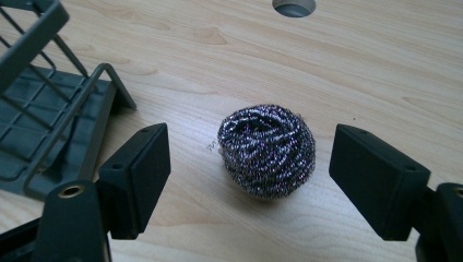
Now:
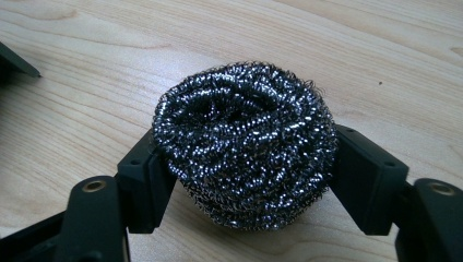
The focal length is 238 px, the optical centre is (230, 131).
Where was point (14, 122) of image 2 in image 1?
[121, 137]
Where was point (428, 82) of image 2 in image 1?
[387, 119]
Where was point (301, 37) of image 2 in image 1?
[302, 88]
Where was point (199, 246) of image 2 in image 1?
[235, 215]
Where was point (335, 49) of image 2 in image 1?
[324, 96]
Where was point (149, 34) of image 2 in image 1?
[203, 85]
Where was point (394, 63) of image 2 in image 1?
[364, 106]
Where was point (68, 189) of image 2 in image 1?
hidden
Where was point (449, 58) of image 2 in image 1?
[401, 104]
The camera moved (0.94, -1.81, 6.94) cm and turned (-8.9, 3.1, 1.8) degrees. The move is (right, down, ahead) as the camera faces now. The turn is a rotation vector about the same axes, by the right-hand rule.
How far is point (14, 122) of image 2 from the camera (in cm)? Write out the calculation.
Same point in image 1: (121, 137)
Lens distortion: small
Corrected for the turn = (121, 137) rotated by (8.9, -3.1, -1.8) degrees = (104, 103)
Parallax in x = 104 − 14 = 90 px
Pixels from centre = 104 − 230 = -126 px
Depth = (focal length × move right − pixels from centre × move ahead) ÷ parallax = (238 × 0.94 − (-126) × 6.94) ÷ 90 = (223.72 − (-874.44)) ÷ 90 = 1098.16 ÷ 90 = 12.2 cm
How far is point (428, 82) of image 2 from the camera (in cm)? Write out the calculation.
Same point in image 1: (387, 119)
Lens distortion: small
Corrected for the turn = (387, 119) rotated by (8.9, -3.1, -1.8) degrees = (371, 78)
Parallax in x = 371 − 428 = -57 px
Pixels from centre = 371 − 230 = 141 px
Depth = (focal length × move right − pixels from centre × move ahead) ÷ parallax = (238 × 0.94 − 141 × 6.94) ÷ (-57) = (223.72 − 978.54) ÷ (-57) = -754.82 ÷ (-57) = 13.2 cm
